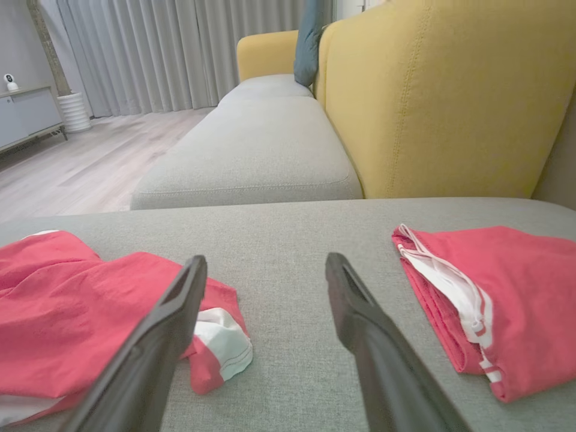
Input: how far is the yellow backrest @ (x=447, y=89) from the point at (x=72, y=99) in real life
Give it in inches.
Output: 141.4in
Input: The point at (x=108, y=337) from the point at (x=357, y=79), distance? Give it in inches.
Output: 31.3in
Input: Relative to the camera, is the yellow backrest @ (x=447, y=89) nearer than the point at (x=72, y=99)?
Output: Yes
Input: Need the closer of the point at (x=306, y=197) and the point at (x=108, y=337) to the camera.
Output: The point at (x=108, y=337)
